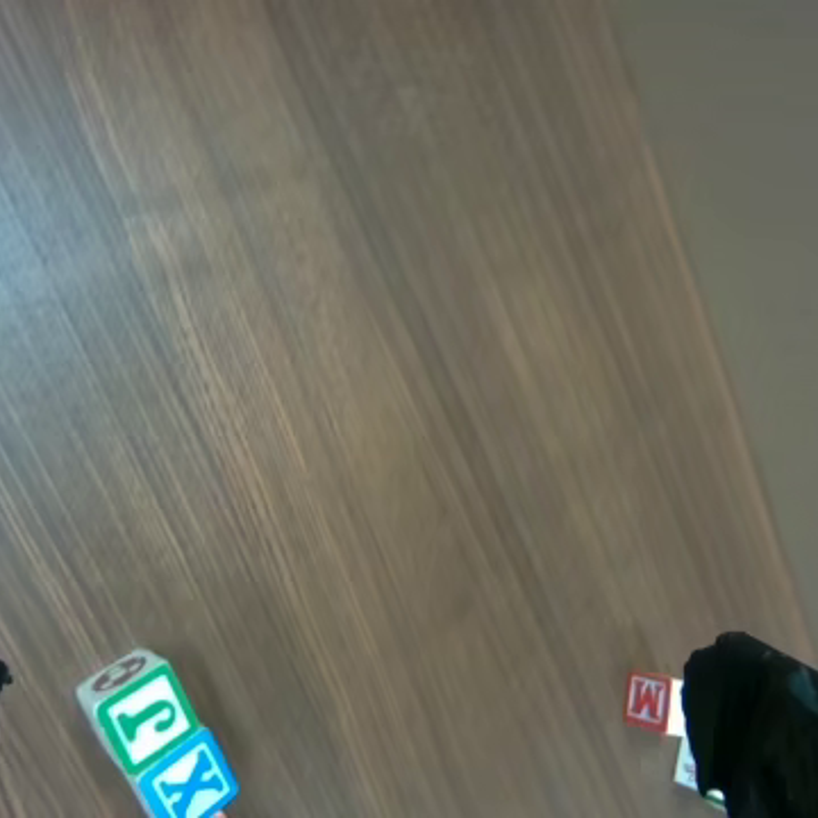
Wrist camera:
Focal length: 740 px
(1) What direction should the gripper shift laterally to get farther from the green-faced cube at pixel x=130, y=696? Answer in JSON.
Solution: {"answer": "right"}
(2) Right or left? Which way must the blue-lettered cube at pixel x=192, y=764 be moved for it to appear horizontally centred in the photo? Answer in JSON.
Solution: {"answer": "right"}
